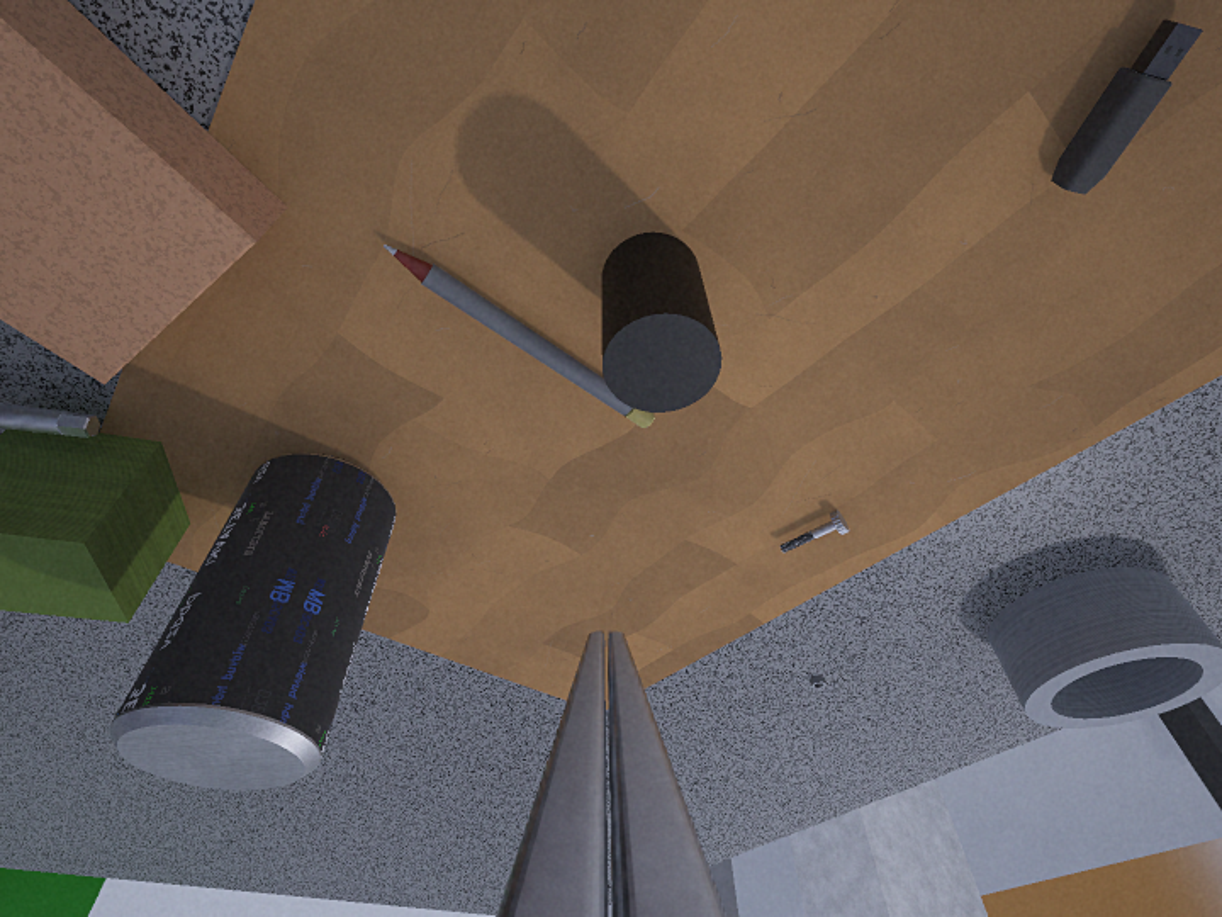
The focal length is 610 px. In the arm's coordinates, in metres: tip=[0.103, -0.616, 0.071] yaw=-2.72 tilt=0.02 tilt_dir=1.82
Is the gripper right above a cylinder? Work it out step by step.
Cylinder: at (657, 325)
Going straight down, the gripper lands at: (601, 303)
Offset right in the image ~ 0.015 m
Offset up in the image ~ 0.024 m, after correcting for the viewing angle (in raw pixels, the point is below the landing spot)
Image right, in the arm's axes = (cos(yaw), sin(yaw)) = (cos(-2.72), sin(-2.72)) = (-0.912, -0.409)
Image up, in the arm's axes = (-sin(yaw), cos(yaw)) = (0.409, -0.912)
Move = offset right * image right + offset up * image up = 0.015 * (-0.912, -0.409) + 0.024 * (0.409, -0.912) = (-0.004, -0.028) m
New position = tip + move = (0.103, -0.616) + (-0.004, -0.028) = (0.099, -0.644) m
Length of the move = sqrt((-0.004)**2 + (-0.028)**2) = 0.028 m
Lined up (within 0.02 m)? 0.028 >= 0.02, so no
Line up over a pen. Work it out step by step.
Pen: at (516, 333)
Going straight down, the gripper lands at: (601, 303)
Offset right in the image ~ -0.031 m
Offset up in the image ~ -0.008 m
Image right, in the arm's axes = (cos(yaw), sin(yaw)) = (cos(-2.72), sin(-2.72)) = (-0.912, -0.409)
Image up, in the arm's axes = (-sin(yaw), cos(yaw)) = (0.409, -0.912)
Move = offset right * image right + offset up * image up = -0.031 * (-0.912, -0.409) + (-0.008) * (0.409, -0.912) = (0.025, 0.020) m
New position = tip + move = (0.103, -0.616) + (0.025, 0.020) = (0.128, -0.596) m
Length of the move = sqrt(0.025**2 + 0.020**2) = 0.032 m
Already lined up (within 0.02 m)? 0.032 >= 0.02, so no
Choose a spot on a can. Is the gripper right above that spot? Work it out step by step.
Can: at (263, 632)
Going straight down, the gripper lands at: (601, 303)
Offset right in the image ~ -0.116 m
Offset up in the image ~ -0.076 m
Image right, in the arm's axes = (cos(yaw), sin(yaw)) = (cos(-2.72), sin(-2.72)) = (-0.912, -0.409)
Image up, in the arm's axes = (-sin(yaw), cos(yaw)) = (0.409, -0.912)
Move = offset right * image right + offset up * image up = -0.116 * (-0.912, -0.409) + (-0.076) * (0.409, -0.912) = (0.075, 0.117) m
New position = tip + move = (0.103, -0.616) + (0.075, 0.117) = (0.178, -0.499) m
Length of the move = sqrt(0.075**2 + 0.117**2) = 0.139 m
Lined up (within 0.02 m)? 0.139 >= 0.02, so no
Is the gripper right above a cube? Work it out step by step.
Cube: at (84, 523)
Going straight down, the gripper lands at: (601, 303)
Offset right in the image ~ -0.198 m
Offset up in the image ~ -0.069 m
Image right, in the arm's axes = (cos(yaw), sin(yaw)) = (cos(-2.72), sin(-2.72)) = (-0.912, -0.409)
Image up, in the arm's axes = (-sin(yaw), cos(yaw)) = (0.409, -0.912)
Move = offset right * image right + offset up * image up = -0.198 * (-0.912, -0.409) + (-0.069) * (0.409, -0.912) = (0.152, 0.144) m
New position = tip + move = (0.103, -0.616) + (0.152, 0.144) = (0.255, -0.472) m
Length of the move = sqrt(0.152**2 + 0.144**2) = 0.209 m
Lined up (within 0.02 m)? 0.209 >= 0.02, so no
